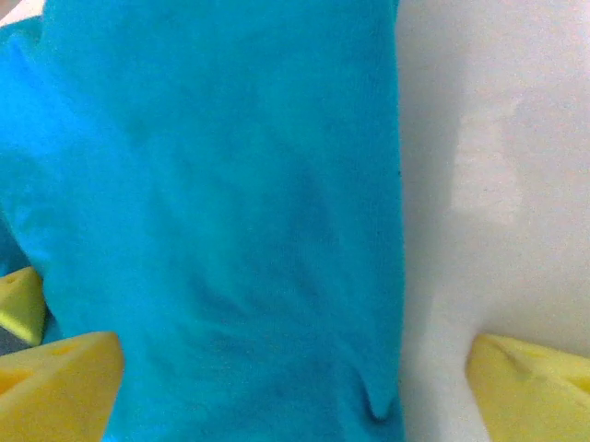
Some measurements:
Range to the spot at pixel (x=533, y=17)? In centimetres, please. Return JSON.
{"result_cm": 7.5}
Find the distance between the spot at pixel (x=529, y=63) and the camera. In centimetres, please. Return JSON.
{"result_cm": 7.6}
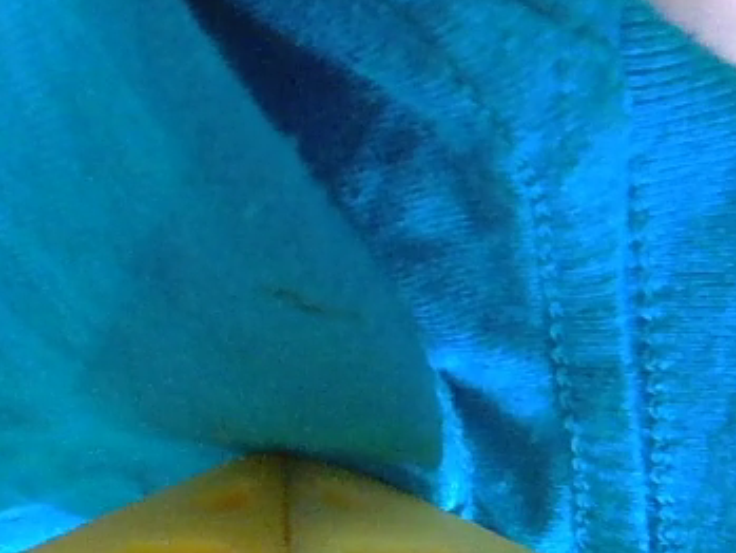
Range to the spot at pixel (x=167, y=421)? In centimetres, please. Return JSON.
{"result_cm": 9.4}
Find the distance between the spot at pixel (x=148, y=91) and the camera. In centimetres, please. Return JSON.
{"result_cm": 8.3}
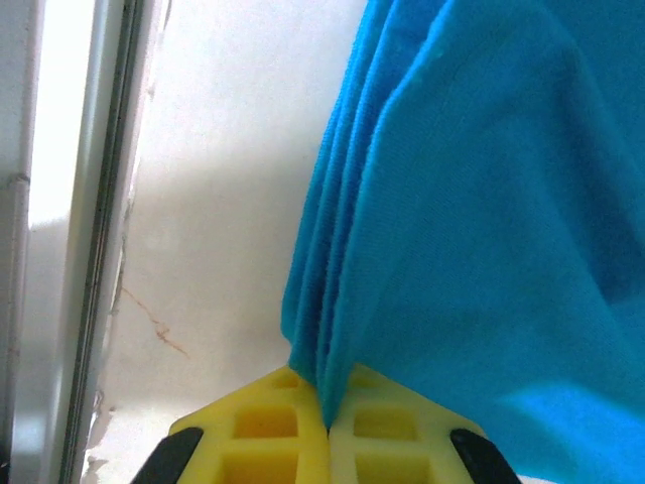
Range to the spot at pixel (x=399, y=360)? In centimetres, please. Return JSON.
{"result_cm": 10.1}
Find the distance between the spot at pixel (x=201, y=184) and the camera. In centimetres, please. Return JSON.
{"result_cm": 8.7}
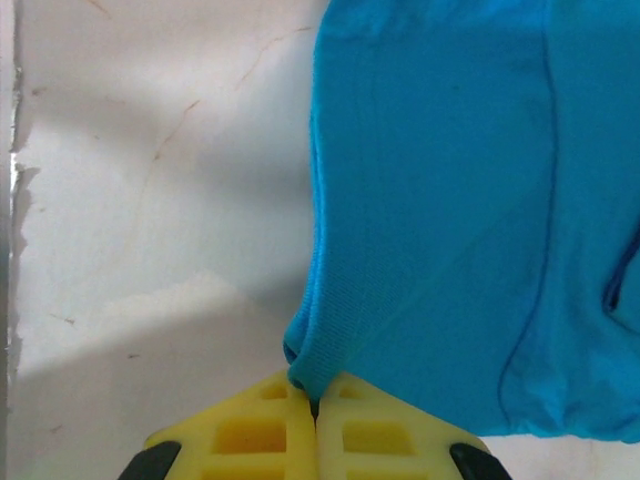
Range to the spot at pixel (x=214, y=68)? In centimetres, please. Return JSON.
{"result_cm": 12.6}
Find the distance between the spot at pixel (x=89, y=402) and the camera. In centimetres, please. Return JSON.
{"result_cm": 13.6}
